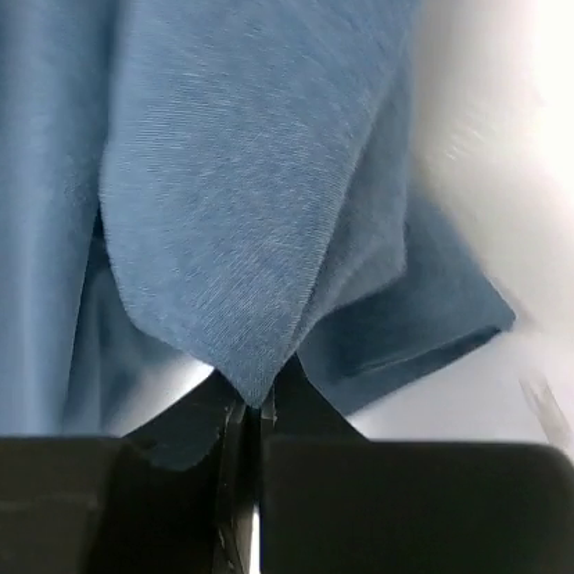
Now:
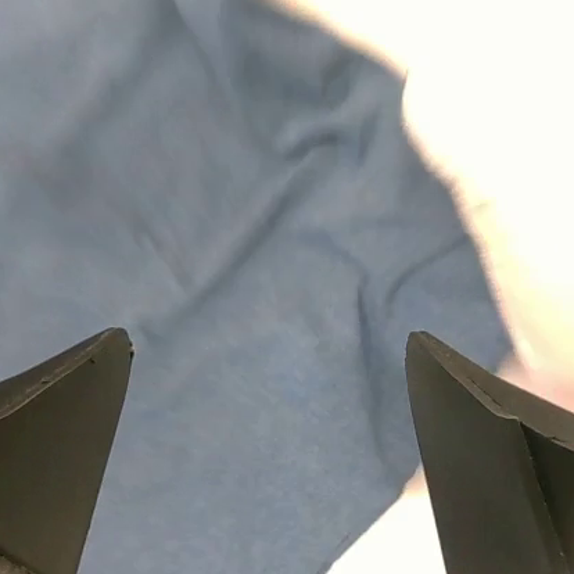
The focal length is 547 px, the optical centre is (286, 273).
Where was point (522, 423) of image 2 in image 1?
on the gripper
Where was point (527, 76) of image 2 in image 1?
out of view
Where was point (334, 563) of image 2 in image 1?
out of view
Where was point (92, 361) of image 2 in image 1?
on the gripper
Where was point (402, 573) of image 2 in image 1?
out of view
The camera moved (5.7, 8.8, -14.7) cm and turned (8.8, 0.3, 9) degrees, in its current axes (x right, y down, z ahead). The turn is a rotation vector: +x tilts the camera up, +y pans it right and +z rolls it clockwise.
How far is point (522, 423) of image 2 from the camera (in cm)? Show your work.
Match in image 1: it moves with the camera, so can't triangulate
Depth by eye ≈ 8.4 cm
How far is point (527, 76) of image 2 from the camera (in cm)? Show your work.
Match in image 1: out of view, so can't triangulate
Depth by eye ≈ 33.8 cm
